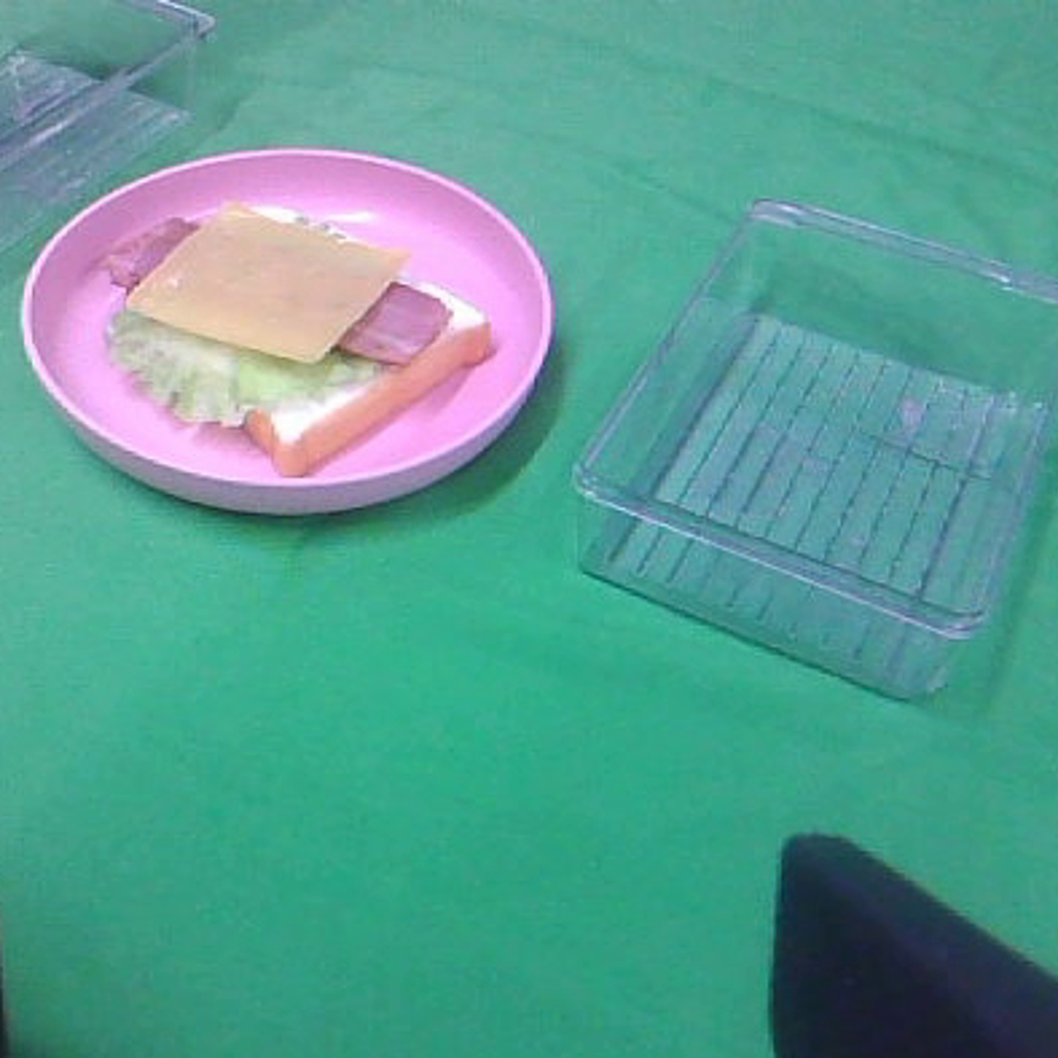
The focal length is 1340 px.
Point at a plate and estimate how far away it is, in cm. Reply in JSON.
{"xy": [465, 248], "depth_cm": 57.0}
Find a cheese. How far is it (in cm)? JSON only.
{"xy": [264, 283], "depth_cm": 52.3}
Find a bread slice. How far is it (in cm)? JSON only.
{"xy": [299, 436], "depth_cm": 48.4}
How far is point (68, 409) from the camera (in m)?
0.477
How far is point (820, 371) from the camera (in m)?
0.543
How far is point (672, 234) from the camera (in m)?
0.607
